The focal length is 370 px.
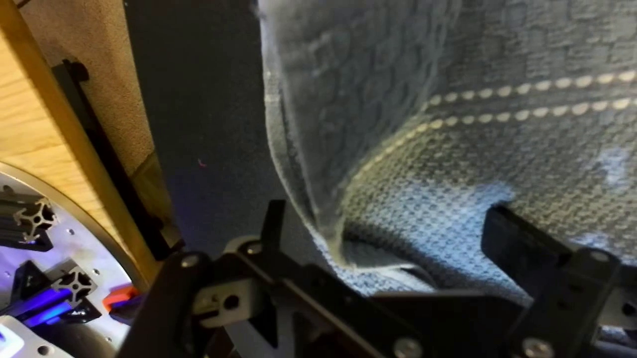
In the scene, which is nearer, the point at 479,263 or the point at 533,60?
the point at 533,60

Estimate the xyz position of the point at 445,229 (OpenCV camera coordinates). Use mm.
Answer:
(53, 22, 157)

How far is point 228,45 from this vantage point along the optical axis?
6.19 inches

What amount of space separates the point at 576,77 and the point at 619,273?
62 millimetres

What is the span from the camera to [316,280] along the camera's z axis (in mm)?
93

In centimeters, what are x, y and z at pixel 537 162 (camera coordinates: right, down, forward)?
(7.8, -0.6, 13.2)

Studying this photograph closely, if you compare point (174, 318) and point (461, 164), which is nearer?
point (174, 318)

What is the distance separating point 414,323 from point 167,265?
0.228ft

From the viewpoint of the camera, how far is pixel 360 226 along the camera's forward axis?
165 millimetres

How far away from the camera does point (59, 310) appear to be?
11.66 inches

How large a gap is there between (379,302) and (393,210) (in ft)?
0.228

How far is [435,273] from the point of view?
16.9 centimetres

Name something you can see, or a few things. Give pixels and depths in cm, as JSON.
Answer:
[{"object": "towel", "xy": [498, 163], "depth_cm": 13.6}]

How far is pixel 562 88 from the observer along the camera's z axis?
0.118m

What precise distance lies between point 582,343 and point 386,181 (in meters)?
0.090

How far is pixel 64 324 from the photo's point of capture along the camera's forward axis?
1.097ft

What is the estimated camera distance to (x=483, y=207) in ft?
0.482

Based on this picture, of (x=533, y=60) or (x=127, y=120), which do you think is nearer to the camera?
(x=533, y=60)
